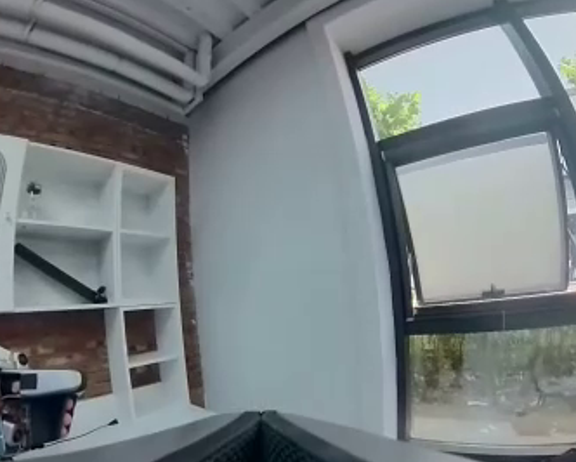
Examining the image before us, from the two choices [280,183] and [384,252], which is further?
[280,183]

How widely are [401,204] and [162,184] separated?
1.237 meters

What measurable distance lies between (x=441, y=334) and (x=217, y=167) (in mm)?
1532

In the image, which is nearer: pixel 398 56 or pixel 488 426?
pixel 488 426

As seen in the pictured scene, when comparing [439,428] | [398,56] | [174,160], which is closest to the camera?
[439,428]

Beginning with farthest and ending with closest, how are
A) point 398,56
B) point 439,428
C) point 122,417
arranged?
point 398,56 → point 439,428 → point 122,417

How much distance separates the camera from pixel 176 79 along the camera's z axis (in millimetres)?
1544

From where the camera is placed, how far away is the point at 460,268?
1.221 m

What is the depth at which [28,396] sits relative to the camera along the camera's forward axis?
183mm

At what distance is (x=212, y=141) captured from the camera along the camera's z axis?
1.710m

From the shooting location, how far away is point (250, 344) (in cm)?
127.4

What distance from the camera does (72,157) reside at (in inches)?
36.47

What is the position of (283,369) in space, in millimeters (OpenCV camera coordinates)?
(-11, 651, 1136)

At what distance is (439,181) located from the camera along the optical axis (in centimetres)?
129.9

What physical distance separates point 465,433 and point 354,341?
81.6 centimetres

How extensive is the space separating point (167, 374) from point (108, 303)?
50.4 cm

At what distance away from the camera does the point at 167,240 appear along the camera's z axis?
124.4cm

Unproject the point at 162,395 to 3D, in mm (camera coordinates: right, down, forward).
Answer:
(-666, 857, 1121)

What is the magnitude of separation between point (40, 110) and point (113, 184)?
699 mm

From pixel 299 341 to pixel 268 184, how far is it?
0.794 m

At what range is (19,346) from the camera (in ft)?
2.389

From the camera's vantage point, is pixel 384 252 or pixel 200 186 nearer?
pixel 384 252

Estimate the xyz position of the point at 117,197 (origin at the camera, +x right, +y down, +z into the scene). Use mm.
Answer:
(-761, -178, 1058)
